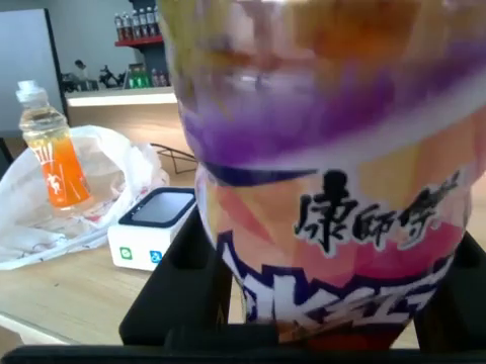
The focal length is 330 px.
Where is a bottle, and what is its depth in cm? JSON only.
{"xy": [43, 122], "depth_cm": 55.1}
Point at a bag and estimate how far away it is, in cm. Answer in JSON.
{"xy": [20, 236], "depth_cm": 52.1}
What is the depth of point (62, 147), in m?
0.578
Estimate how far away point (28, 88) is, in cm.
55.0
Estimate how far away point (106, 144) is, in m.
0.628
